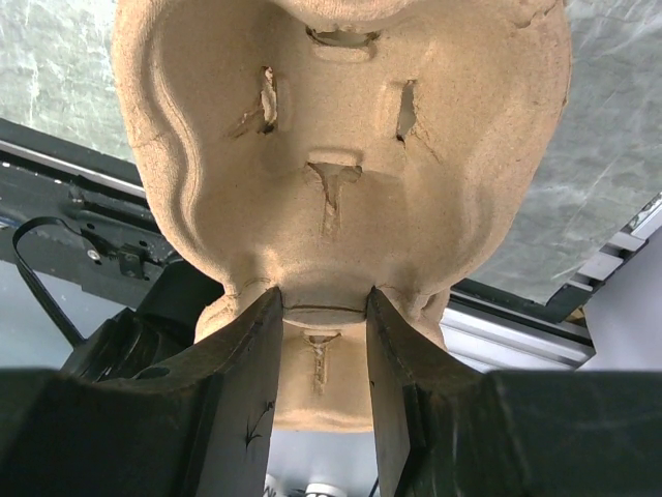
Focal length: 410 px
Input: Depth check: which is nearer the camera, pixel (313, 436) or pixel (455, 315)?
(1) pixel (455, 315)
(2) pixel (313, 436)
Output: 1
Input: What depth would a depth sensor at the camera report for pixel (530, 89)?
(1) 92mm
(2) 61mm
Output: 1
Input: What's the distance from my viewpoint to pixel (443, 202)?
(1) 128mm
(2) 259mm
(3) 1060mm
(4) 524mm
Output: 1
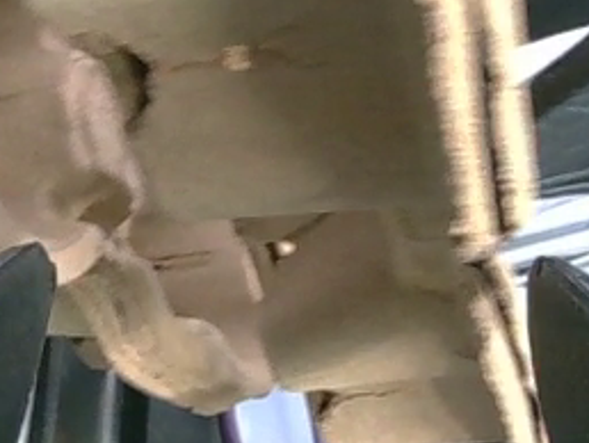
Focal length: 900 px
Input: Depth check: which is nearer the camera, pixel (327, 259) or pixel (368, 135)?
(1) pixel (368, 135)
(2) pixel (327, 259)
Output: 1
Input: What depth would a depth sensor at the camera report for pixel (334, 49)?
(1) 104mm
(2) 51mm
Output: 1
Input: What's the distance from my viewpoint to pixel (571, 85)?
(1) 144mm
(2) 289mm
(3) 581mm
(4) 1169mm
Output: 1
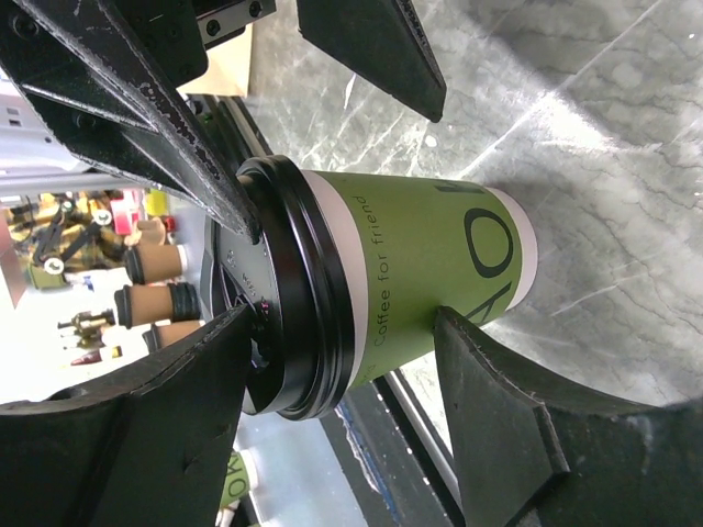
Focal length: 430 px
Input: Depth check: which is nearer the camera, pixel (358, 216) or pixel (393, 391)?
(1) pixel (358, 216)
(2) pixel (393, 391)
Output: 1
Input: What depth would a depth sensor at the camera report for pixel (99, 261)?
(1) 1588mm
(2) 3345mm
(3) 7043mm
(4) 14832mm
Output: 1
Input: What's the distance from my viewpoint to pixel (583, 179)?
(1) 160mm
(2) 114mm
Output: 1
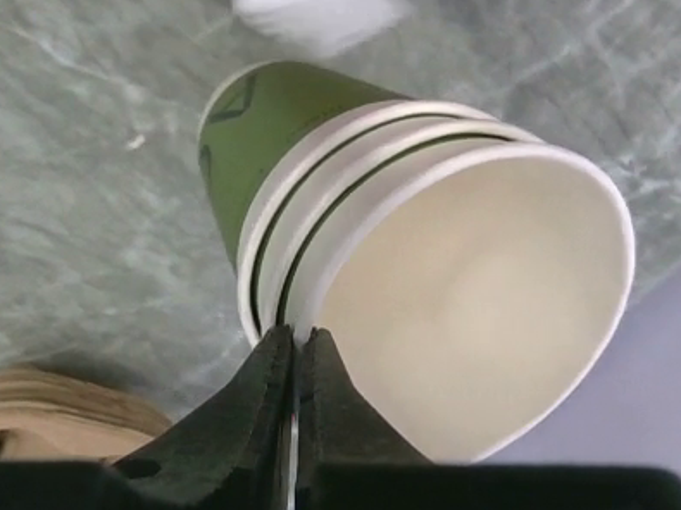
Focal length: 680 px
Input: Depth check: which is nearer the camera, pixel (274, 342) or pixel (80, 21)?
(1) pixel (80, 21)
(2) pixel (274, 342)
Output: 2
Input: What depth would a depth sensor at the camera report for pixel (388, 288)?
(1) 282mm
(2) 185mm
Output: 2
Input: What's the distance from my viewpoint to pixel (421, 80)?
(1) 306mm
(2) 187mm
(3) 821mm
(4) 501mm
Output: 1
